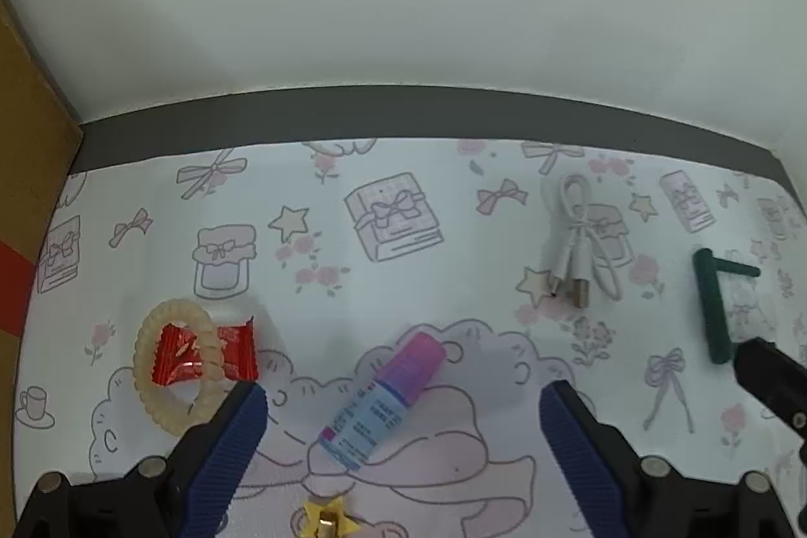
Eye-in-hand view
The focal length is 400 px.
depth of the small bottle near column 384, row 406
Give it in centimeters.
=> Looks like 13.3 cm.
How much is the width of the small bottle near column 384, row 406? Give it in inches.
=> About 0.7 in across.
